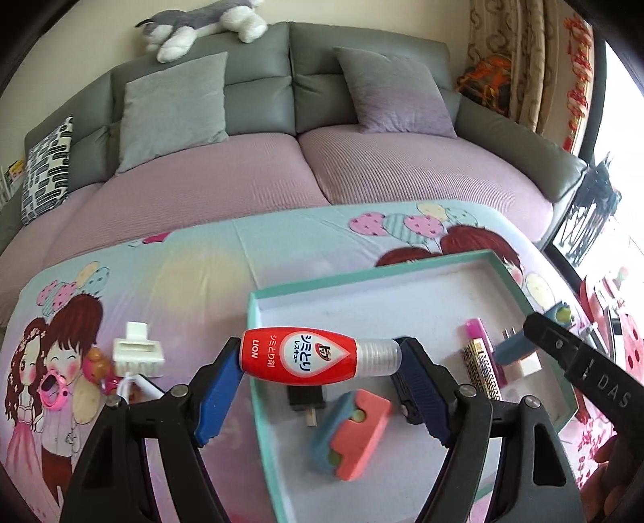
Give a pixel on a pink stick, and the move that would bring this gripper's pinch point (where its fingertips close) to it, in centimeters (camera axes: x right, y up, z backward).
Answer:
(477,328), offset (16.1, -1.8, -8.3)

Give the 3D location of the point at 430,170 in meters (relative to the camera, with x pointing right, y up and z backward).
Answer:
(0.249, 0.243, -0.486)

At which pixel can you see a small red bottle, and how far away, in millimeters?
[300, 354], 102 millimeters

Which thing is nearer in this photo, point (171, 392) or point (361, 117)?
point (171, 392)

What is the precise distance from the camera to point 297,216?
35.3cm

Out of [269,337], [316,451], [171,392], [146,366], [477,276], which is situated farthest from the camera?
[477,276]

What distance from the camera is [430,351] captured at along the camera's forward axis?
0.686 feet

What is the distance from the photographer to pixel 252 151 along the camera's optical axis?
56.3 cm

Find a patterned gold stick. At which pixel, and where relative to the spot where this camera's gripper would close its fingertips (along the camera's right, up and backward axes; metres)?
(483, 374), offset (0.141, -0.050, -0.038)

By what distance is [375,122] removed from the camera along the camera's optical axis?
2.137ft

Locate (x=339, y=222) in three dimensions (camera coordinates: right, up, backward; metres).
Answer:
(0.027, 0.076, -0.341)

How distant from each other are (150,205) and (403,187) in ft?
1.70

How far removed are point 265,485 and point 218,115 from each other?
865mm

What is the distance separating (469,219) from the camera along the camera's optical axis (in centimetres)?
35.3

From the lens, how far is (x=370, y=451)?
0.465 feet

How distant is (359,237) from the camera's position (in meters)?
0.32

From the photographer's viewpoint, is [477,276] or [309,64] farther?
[309,64]

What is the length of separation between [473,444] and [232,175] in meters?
0.55

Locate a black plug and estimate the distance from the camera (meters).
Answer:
(306, 400), 0.151 meters

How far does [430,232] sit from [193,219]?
37.8 centimetres

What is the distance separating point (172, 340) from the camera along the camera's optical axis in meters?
0.22

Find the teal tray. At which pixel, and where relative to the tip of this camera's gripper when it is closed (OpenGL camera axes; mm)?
[362,309], offset (41, 2, -110)

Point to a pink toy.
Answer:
(54,388)
